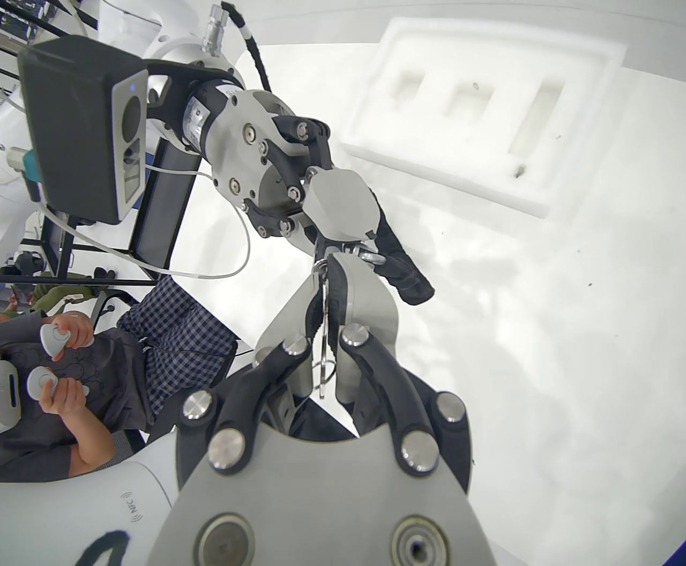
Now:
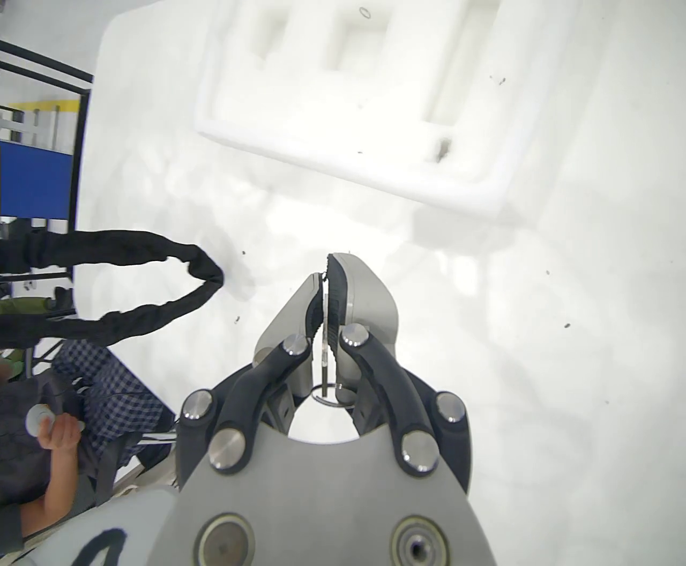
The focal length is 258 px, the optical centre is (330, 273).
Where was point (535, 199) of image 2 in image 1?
[571, 206]
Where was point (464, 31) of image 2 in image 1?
[537, 105]
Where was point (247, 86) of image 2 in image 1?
[384, 118]
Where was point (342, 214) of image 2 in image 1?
[439, 207]
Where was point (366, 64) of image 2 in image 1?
[472, 116]
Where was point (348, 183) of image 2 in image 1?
[445, 187]
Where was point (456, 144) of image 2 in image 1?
[529, 168]
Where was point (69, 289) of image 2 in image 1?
[113, 269]
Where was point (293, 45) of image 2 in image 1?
[422, 97]
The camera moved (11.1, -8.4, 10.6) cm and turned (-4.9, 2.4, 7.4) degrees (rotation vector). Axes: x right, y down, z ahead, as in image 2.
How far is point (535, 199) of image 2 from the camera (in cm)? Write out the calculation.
Match in image 1: (571, 206)
Lens distortion: too large to triangulate
Estimated depth ≈ 17.1 cm
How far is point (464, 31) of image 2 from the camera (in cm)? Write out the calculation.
Match in image 1: (537, 105)
Lens distortion: too large to triangulate
Estimated depth ≈ 15.5 cm
